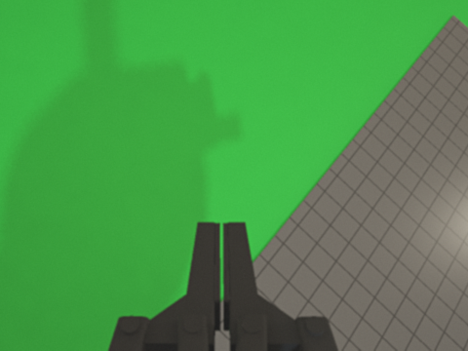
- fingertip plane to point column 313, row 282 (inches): 2.2
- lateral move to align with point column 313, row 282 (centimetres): right: 5.4
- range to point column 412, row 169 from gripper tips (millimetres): 205
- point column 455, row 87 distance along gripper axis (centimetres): 20.7
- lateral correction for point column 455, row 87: right
